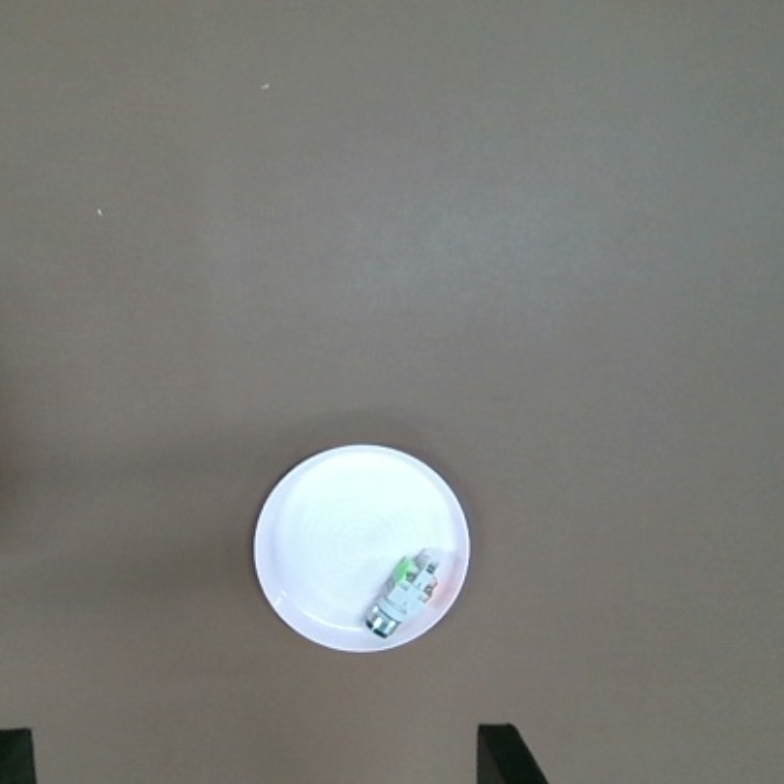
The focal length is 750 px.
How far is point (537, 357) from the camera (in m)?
0.627
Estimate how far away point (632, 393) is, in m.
0.631
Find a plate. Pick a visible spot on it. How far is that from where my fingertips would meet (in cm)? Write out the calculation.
Where the fingertips would meet: pixel (257, 740), depth ≈ 16.4 cm
Plate: pixel (361, 508), depth ≈ 64.9 cm
Forward = object depth − fingertip depth = 64.9 − 16.4 = 48.5 cm
Right of the fingertips ≈ 5.8 cm
Down from the fingertips ≈ -2.5 cm
Total distance = √(forward² + right² + down²) = √(48.5² + 5.8² + (-2.5)²) = 48.9 cm
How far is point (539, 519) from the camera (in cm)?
65.3
